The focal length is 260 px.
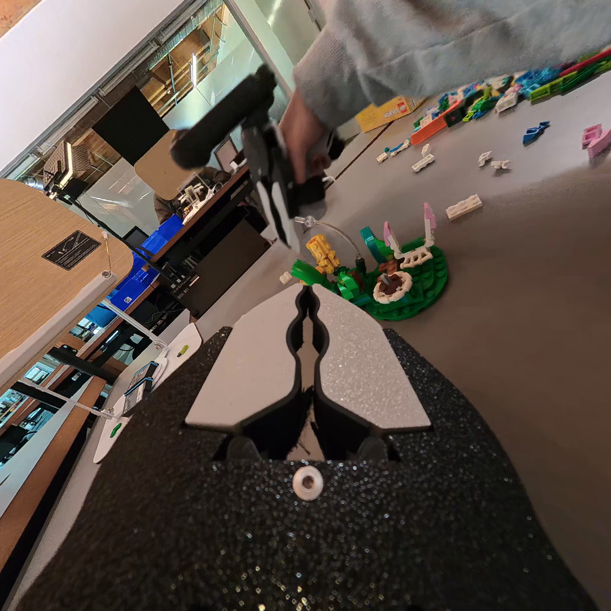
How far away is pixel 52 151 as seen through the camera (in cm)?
293.7

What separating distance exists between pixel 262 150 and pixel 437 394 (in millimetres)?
279

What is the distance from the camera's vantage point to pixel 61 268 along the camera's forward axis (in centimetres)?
39.5

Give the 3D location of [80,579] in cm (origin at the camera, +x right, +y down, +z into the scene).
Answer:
(-3.4, 4.1, 3.8)

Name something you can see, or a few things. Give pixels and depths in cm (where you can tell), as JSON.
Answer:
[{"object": "yellow box", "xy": [386, 113]}, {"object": "plate", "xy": [285, 277]}, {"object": "green lego build", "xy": [413, 291], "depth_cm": 18.0}]

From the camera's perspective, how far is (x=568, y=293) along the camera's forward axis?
0.410ft

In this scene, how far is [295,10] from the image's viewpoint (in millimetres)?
3549

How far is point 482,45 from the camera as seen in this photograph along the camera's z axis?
0.591 ft

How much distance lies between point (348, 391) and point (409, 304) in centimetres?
12.5

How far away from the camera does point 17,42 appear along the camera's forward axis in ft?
8.190

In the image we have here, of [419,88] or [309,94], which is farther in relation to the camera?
[309,94]

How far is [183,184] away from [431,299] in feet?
5.705

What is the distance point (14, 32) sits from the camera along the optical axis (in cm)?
247.0

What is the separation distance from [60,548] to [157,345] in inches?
20.45

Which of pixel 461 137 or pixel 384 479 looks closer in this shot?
pixel 384 479

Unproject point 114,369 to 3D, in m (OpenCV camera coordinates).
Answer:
(-1.834, 0.615, 2.460)

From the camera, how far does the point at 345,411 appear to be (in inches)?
2.64

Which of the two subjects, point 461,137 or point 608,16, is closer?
point 608,16
